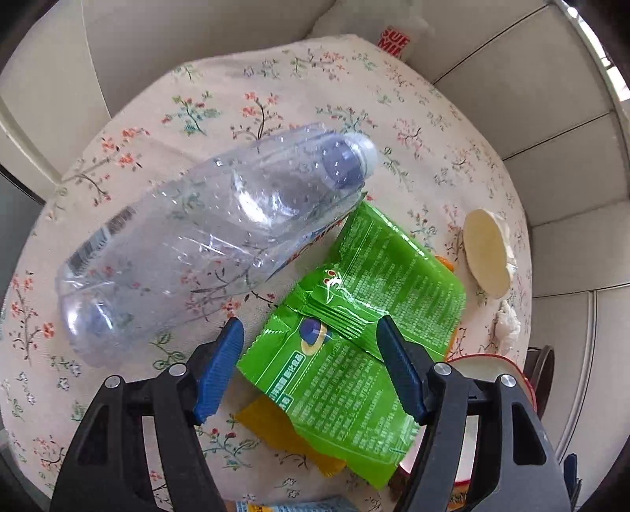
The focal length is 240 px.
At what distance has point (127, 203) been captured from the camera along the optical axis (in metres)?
0.11

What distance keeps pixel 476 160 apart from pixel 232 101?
0.32 metres

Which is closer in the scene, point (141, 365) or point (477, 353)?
point (141, 365)

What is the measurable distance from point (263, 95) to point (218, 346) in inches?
6.86

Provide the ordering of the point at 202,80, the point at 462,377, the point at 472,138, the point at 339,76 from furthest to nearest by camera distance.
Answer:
the point at 472,138
the point at 339,76
the point at 202,80
the point at 462,377

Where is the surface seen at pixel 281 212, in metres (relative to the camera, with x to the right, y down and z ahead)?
(-0.012, -0.020, 0.099)

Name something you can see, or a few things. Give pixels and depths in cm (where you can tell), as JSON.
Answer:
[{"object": "clear plastic bottle", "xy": [204, 244]}, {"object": "green wrapper", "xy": [354, 355], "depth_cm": 11.4}]

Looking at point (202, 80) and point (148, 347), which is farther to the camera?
point (202, 80)

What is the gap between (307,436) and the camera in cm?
9.6

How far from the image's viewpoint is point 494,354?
0.22 meters

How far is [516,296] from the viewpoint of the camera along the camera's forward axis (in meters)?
0.26

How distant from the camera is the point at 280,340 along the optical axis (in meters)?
0.11

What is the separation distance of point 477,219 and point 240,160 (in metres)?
0.22

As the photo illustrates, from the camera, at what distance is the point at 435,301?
0.414ft

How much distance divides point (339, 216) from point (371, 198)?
69 millimetres

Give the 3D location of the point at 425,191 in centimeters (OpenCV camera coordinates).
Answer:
(10.7, -6.5, 20.2)

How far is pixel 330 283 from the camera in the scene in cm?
12.5

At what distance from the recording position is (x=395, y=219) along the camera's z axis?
17.8 cm
